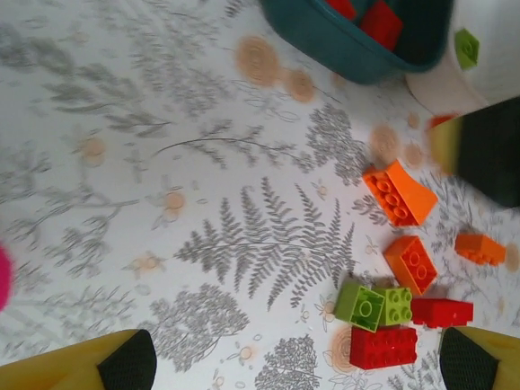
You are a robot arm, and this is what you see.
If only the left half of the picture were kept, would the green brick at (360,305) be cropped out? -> Yes
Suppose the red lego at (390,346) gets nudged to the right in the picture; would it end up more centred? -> No
